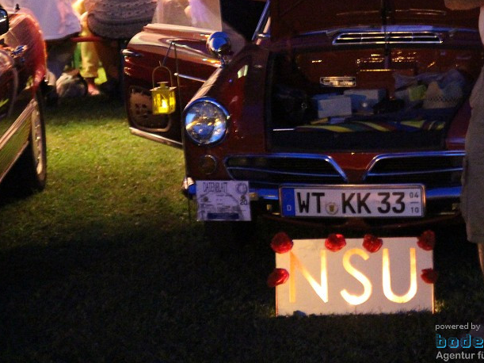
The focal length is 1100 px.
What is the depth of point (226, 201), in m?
4.680
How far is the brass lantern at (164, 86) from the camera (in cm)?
621.1
